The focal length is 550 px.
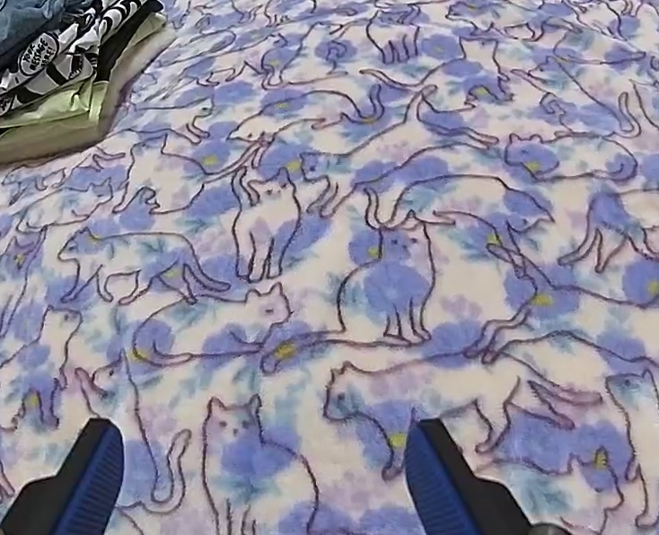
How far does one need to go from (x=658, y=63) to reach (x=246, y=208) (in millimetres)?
428

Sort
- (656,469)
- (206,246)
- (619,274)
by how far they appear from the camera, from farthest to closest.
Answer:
(206,246) → (619,274) → (656,469)

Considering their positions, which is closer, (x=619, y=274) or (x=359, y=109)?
(x=619, y=274)

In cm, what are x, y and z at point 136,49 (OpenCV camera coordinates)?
(-23.6, -27.6, 62.1)

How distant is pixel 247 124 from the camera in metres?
0.504

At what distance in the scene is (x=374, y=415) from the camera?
0.314m

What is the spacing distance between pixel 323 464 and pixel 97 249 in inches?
10.48

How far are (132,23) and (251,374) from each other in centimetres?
49.2

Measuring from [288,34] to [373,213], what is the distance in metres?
0.301

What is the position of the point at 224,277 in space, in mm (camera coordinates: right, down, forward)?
(-76, 7, 398)

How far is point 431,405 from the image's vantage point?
1.027ft

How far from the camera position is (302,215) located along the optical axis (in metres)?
0.424

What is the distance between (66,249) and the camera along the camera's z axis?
0.440 meters

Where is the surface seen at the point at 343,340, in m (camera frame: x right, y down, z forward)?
(0.009, 0.047, 0.350)

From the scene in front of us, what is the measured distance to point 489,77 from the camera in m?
0.493

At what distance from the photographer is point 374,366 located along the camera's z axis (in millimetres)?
334

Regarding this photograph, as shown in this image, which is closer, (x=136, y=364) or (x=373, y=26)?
(x=136, y=364)

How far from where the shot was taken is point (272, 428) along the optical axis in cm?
31.8

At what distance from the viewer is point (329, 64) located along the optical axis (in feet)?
1.781

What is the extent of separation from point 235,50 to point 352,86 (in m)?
0.173

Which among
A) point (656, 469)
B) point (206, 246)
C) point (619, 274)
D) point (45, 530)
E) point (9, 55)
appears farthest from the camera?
point (9, 55)

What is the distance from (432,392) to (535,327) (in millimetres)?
83

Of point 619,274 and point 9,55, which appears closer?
point 619,274
